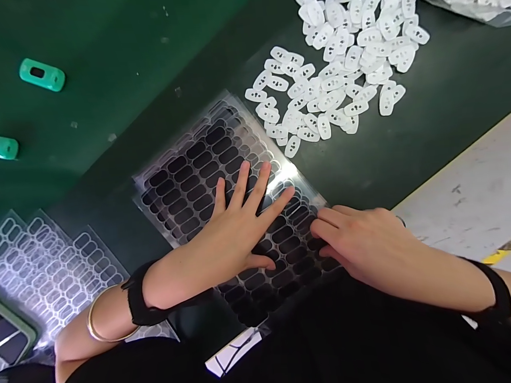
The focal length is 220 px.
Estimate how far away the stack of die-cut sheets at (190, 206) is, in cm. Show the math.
Edges: (183, 129), (317, 283)
Real size ~ 28.9 cm
Size in pixels = sqrt((317 - 183)**2 + (283 - 129)**2) = 204 px
Depth = focal length * real size / size in pixels = 220 * 28.9 / 204 = 31.2 cm
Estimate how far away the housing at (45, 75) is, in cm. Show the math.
Edges: (19, 67), (64, 83)
Real size ~ 7.9 cm
Size in pixels = sqrt((64 - 19)**2 + (83 - 67)**2) = 48 px
Depth = focal length * real size / size in pixels = 220 * 7.9 / 48 = 36.2 cm
